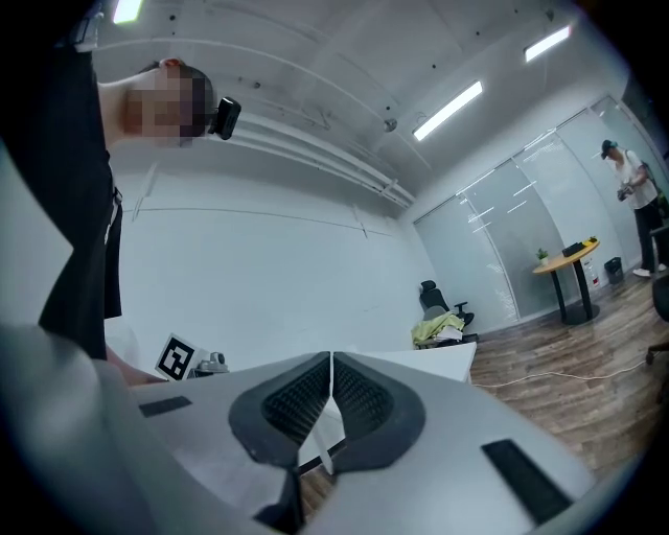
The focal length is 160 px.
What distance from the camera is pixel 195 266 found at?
0.847 meters

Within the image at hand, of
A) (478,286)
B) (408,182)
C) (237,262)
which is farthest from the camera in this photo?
(408,182)

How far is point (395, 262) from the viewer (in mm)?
2214

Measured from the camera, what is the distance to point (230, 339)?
2.673 ft

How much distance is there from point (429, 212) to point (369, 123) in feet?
5.765

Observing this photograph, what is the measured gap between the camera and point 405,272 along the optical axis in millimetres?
2260

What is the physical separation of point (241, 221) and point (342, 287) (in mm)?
1058

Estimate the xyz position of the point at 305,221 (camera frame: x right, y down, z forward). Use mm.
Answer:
(-295, -488, 1550)

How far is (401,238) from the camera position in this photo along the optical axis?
2.682m

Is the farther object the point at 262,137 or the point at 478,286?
the point at 478,286

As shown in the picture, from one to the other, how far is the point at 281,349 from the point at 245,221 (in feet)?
3.404

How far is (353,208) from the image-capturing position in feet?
7.142

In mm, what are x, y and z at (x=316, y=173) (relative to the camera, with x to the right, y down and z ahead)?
(-263, -1350, 2036)

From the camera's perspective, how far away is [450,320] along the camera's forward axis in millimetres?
1541

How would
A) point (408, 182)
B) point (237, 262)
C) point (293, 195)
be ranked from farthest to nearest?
point (408, 182), point (293, 195), point (237, 262)

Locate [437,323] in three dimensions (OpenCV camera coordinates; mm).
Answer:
(1234, 655, 1651)

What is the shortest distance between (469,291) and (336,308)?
216.3cm

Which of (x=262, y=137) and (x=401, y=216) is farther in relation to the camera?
(x=401, y=216)

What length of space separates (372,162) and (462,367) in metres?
2.835

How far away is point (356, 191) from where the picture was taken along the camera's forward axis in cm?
247.9

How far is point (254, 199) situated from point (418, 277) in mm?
2578

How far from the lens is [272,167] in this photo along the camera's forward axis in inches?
63.65

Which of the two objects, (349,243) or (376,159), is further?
(376,159)
